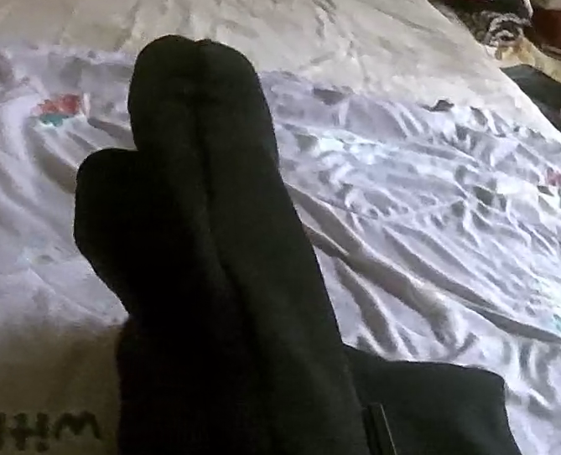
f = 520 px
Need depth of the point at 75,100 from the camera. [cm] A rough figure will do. 48
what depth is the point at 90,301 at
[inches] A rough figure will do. 12
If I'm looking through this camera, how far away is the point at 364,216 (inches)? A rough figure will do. 17
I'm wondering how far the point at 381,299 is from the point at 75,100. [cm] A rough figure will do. 35
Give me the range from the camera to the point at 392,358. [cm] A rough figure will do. 32
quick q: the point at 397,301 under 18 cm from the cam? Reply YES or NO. NO
